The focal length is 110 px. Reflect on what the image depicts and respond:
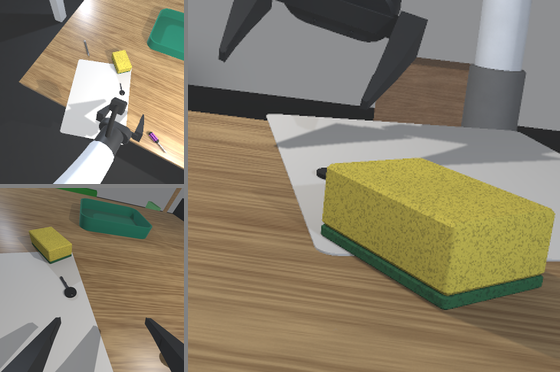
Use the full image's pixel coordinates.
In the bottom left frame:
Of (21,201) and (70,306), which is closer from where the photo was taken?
(70,306)

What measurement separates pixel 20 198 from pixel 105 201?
1.699 ft

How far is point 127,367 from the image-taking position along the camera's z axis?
0.151 metres

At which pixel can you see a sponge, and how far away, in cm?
(51, 244), 24.1 cm

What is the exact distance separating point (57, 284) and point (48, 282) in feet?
0.060

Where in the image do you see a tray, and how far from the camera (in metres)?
(114, 216), 0.557 metres

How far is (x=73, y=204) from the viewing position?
56.8cm

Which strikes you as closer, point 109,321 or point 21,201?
point 109,321

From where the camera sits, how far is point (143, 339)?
0.591 feet

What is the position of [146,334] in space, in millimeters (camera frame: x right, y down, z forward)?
(95, 95, 187)

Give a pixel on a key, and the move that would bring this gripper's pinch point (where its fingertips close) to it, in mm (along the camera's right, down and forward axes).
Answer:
(68, 289), offset (-60, -31, 76)

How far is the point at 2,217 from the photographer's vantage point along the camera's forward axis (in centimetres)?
35.4

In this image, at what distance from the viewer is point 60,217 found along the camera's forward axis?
0.436m

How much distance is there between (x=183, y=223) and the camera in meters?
0.725

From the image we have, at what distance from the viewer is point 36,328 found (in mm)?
162

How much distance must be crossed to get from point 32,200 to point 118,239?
1.471ft

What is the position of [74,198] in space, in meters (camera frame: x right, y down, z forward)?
(-0.105, -0.497, 0.649)

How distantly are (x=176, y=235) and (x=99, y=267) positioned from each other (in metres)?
0.526

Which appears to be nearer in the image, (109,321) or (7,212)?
(109,321)

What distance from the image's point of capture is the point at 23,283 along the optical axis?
20.7 cm
